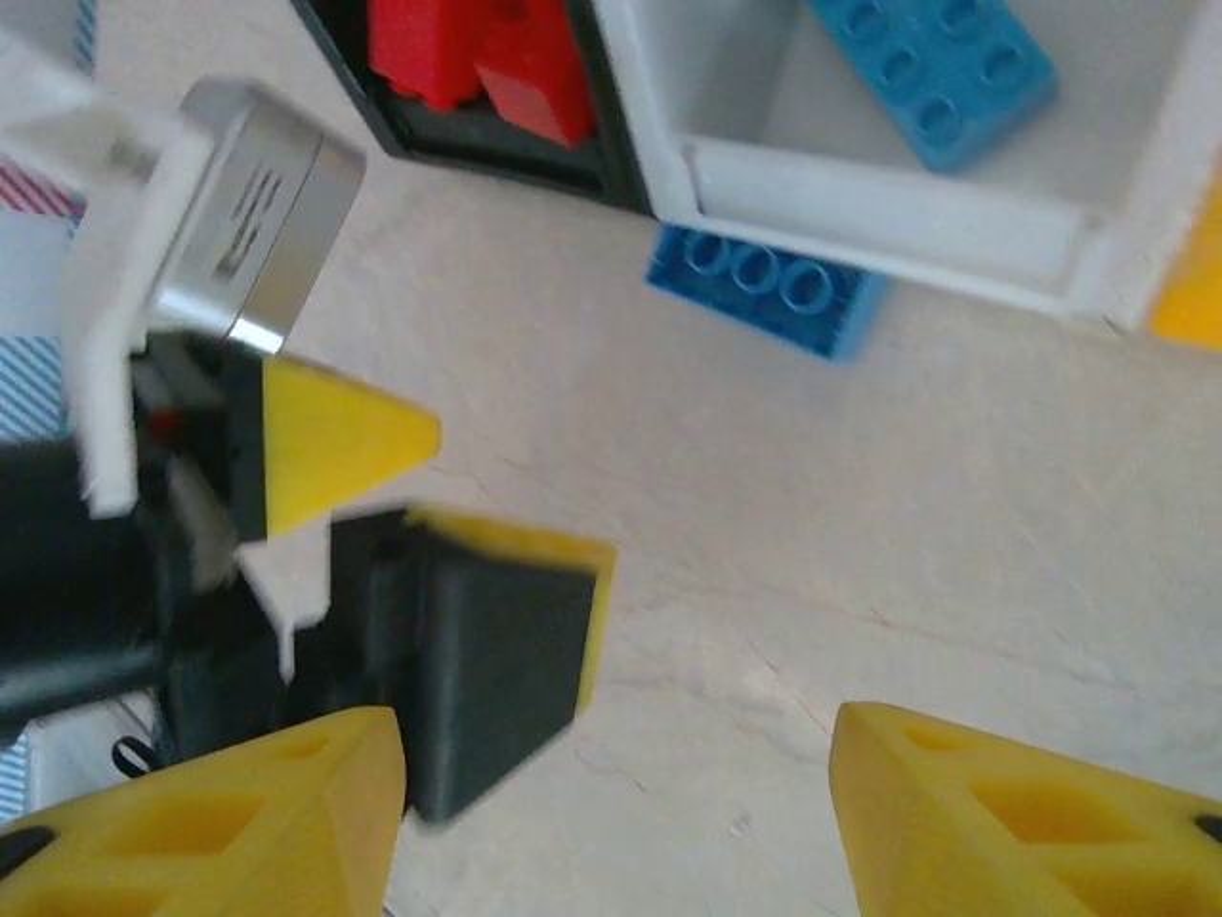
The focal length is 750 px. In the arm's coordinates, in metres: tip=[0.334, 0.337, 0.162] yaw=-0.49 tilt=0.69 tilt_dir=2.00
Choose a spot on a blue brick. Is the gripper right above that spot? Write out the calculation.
Blue brick: at (816, 304)
Spot straight below the gripper: (891, 552)
Gap right in the picture ≈ -0.015 m
Gap up in the picture ≈ 0.069 m
Picture right, in the arm's axes = (cos(yaw), sin(yaw)) = (cos(-0.49), sin(-0.49)) = (0.882, -0.471)
Picture up, in the arm's axes = (-sin(yaw), cos(yaw)) = (0.471, 0.882)
Move = gap right × picture right + gap up × picture up = -0.015 × (0.882, -0.471) + 0.069 × (0.471, 0.882) = (0.019, 0.068) m
New position = tip + move = (0.334, 0.337) + (0.019, 0.068) = (0.353, 0.405) m
Distance to move = √(0.019² + 0.068²) = 0.071 m
Lined up (within 0.02 m)? 0.071 ≥ 0.02, so no
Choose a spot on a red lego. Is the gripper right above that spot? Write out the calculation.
Red lego: at (527, 62)
Spot straight below the gripper: (891, 552)
Gap right in the picture ≈ -0.076 m
Gap up in the picture ≈ 0.132 m
Picture right, in the arm's axes = (cos(yaw), sin(yaw)) = (cos(-0.49), sin(-0.49)) = (0.882, -0.471)
Picture up, in the arm's axes = (-sin(yaw), cos(yaw)) = (0.471, 0.882)
Move = gap right × picture right + gap up × picture up = -0.076 × (0.882, -0.471) + 0.132 × (0.471, 0.882) = (-0.005, 0.152) m
New position = tip + move = (0.334, 0.337) + (-0.005, 0.152) = (0.329, 0.489) m
Distance to move = √((-0.005)² + 0.152²) = 0.152 m
Lined up (within 0.02 m)? 0.152 ≥ 0.02, so no
